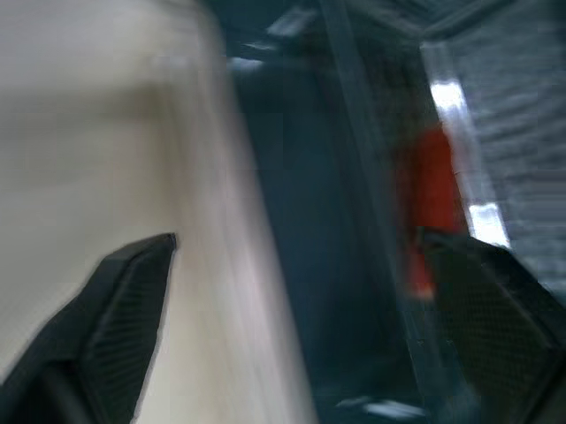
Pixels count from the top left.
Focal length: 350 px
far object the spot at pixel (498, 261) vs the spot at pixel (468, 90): spot at pixel (468, 90)
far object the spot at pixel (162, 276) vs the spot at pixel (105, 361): spot at pixel (162, 276)
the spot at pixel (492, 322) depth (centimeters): 6.8
